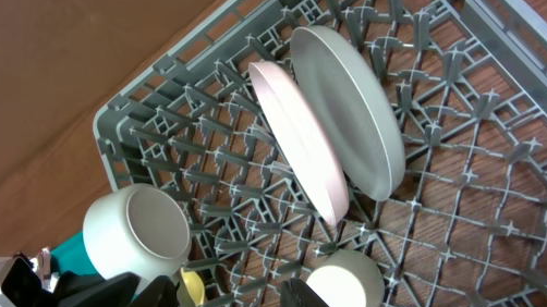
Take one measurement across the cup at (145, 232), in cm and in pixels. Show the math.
Physical size ≈ 10.7 cm
Endpoints: (90, 257), (184, 215)
Size in pixels = sqrt((184 - 90)^2 + (257 - 215)^2) = 103 px
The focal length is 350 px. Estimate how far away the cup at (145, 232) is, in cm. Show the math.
Distance = focal length * physical size / size in pixels = 350 * 10.7 / 103 = 36.4 cm
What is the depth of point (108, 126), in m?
0.549
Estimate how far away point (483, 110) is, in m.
0.360
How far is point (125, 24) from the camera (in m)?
0.559
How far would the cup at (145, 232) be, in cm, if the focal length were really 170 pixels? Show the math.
Distance = focal length * physical size / size in pixels = 170 * 10.7 / 103 = 17.7 cm
